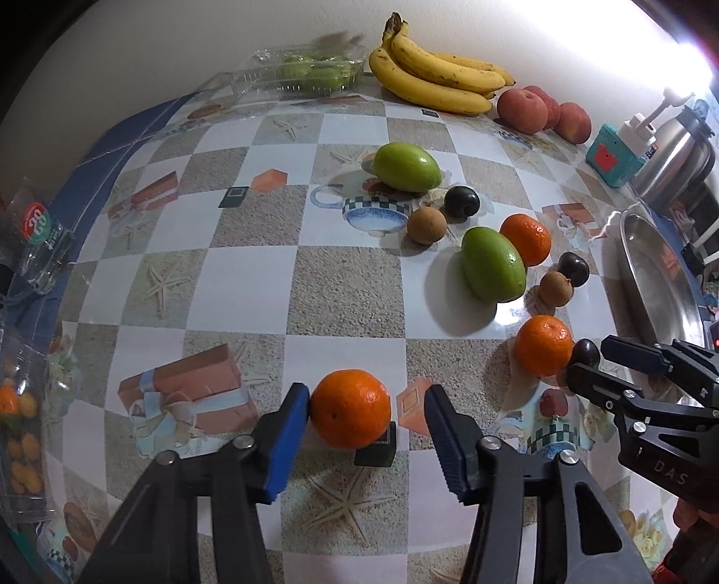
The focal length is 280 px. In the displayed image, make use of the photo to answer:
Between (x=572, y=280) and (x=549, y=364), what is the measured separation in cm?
9.0

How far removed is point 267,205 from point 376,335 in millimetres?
127

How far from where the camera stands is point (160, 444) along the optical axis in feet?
0.38

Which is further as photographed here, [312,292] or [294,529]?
[312,292]

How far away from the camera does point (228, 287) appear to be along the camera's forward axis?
0.516ft

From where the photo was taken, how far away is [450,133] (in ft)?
0.78

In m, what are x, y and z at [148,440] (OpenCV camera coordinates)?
(-0.129, 0.074, 0.115)

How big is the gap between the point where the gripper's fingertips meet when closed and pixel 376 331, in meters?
0.04

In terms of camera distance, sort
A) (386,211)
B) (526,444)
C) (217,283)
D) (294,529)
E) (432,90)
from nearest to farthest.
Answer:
1. (294,529)
2. (526,444)
3. (217,283)
4. (386,211)
5. (432,90)

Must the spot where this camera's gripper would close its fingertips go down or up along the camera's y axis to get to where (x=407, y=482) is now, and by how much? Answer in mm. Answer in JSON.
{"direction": "down", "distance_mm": 50}

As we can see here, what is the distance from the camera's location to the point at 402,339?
0.498 ft

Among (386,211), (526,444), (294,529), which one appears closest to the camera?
(294,529)

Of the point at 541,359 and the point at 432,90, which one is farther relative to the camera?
the point at 432,90

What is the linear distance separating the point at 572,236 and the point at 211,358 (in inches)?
12.17

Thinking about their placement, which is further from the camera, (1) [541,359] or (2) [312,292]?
(2) [312,292]

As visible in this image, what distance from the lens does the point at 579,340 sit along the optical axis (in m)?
0.14

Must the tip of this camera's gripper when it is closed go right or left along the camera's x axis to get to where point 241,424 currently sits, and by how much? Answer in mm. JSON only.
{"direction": "left", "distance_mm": 65}

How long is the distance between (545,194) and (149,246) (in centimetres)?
36.8

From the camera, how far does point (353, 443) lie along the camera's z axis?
0.359 ft

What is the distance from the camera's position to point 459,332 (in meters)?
0.16

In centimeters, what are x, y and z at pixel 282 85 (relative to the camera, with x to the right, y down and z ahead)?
(-10.9, -31.0, 26.1)

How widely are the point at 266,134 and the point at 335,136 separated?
0.07 metres

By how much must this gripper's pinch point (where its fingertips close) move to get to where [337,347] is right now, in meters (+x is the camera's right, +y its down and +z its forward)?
(-0.014, -0.018, 0.017)

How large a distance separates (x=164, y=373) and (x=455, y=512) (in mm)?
185

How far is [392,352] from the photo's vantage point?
149 mm

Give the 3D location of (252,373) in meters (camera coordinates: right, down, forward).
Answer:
(-0.061, 0.031, 0.139)

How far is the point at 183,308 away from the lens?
0.15m
